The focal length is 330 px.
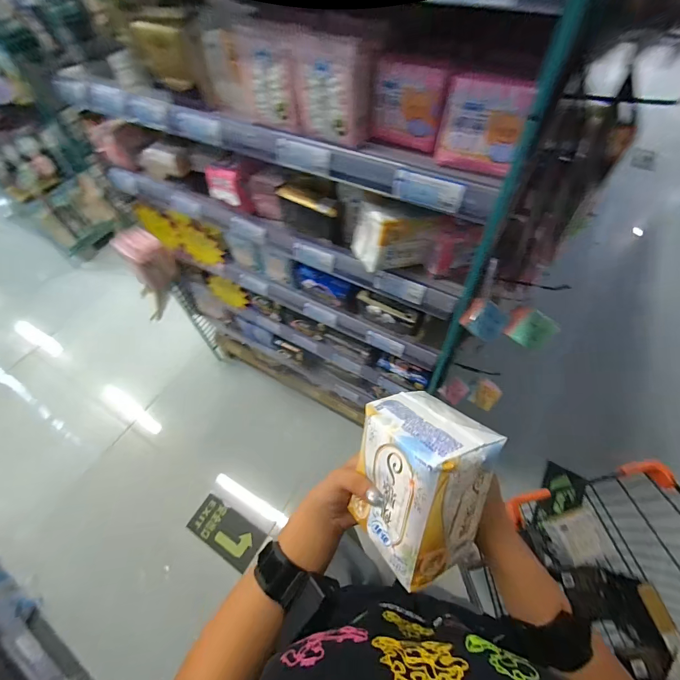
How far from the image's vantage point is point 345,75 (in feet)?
1.32

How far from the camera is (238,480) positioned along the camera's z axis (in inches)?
85.70

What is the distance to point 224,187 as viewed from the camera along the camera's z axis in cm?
67.5

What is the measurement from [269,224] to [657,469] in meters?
0.87

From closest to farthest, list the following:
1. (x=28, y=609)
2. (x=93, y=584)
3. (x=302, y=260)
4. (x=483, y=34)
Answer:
(x=483, y=34) < (x=302, y=260) < (x=28, y=609) < (x=93, y=584)

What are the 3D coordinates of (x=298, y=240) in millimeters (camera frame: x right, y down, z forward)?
(-85, -201, 676)

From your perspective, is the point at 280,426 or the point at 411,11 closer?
the point at 411,11

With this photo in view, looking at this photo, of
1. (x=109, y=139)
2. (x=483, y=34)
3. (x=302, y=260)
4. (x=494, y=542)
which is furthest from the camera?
(x=109, y=139)

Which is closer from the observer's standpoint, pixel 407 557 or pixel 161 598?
pixel 407 557

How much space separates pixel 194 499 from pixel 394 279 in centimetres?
211.6

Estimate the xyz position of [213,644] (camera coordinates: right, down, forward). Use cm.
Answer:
(-11.6, 27.9, 30.5)

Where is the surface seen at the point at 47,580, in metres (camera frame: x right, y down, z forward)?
(-1.364, 1.121, 1.555)

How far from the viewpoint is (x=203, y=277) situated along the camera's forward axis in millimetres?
1126

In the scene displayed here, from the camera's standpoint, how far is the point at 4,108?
5.434 ft

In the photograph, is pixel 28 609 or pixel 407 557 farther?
pixel 28 609

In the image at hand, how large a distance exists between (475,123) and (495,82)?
40mm

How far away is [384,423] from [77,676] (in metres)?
1.58

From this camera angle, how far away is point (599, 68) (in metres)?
0.37

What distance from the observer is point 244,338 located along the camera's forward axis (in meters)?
1.40

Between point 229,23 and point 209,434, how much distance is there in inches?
80.34

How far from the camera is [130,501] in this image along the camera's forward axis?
1881mm

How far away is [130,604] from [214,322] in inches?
66.59

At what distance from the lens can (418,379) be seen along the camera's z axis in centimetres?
83.8
